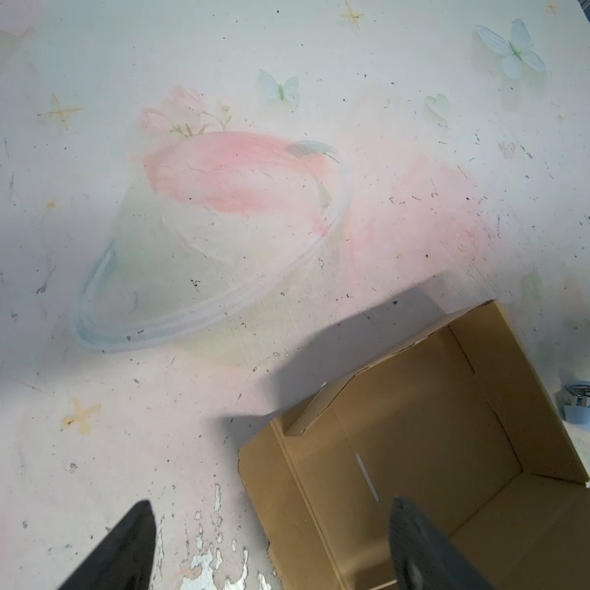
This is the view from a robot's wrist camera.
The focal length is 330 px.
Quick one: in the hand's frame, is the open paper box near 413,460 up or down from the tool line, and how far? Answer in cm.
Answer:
13.4 cm down.
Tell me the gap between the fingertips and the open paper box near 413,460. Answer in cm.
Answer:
22.8 cm.
